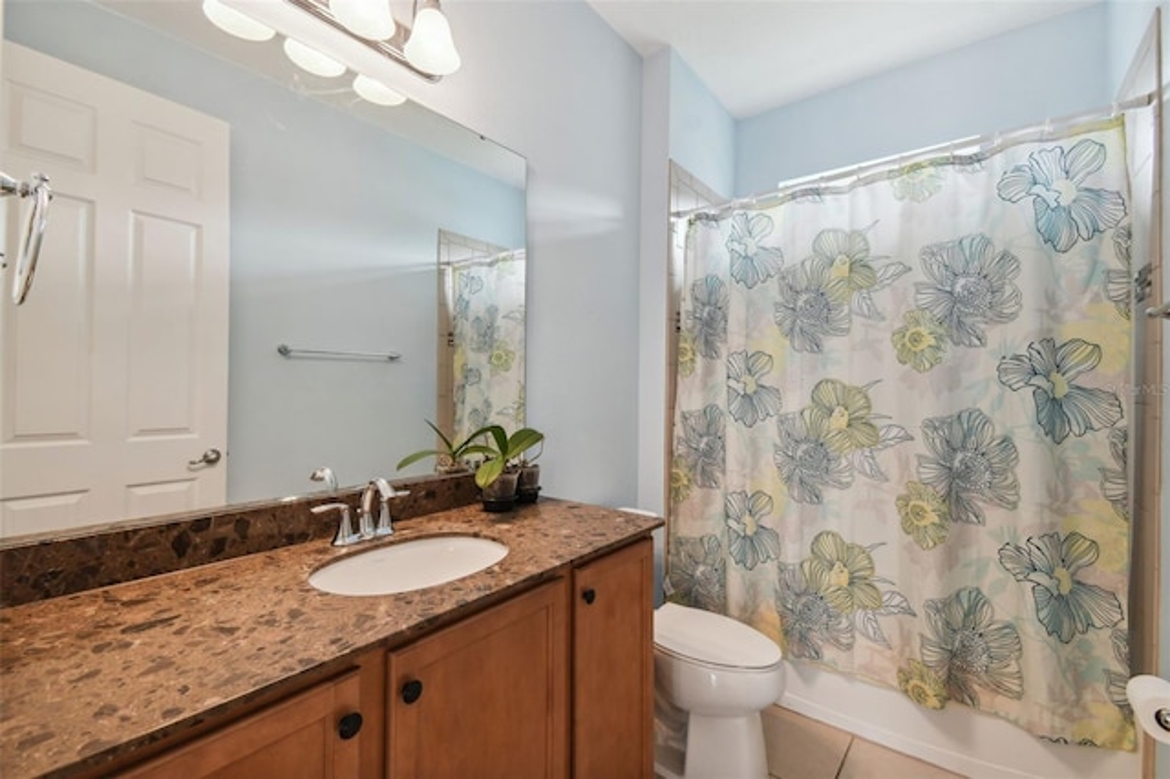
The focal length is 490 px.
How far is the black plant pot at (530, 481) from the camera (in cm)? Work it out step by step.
Endpoints: (527, 464), (529, 503)
True span ≈ 11.9 cm
Span in pixels = sqrt((529 - 527)^2 + (503 - 464)^2) = 39 px
Distance = focal length * true span / span in pixels = 490 * 11.9 / 39 = 149.5 cm
